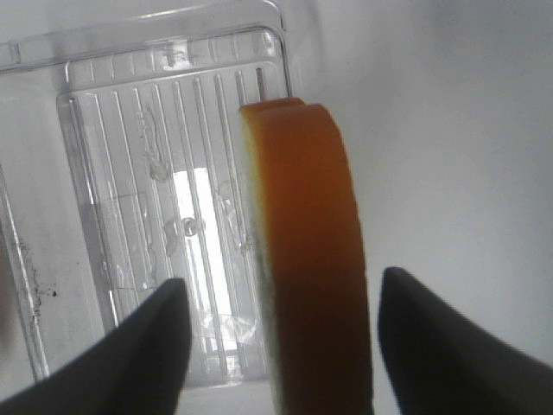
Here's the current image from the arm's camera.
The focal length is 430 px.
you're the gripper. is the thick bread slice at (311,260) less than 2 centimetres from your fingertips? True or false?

false

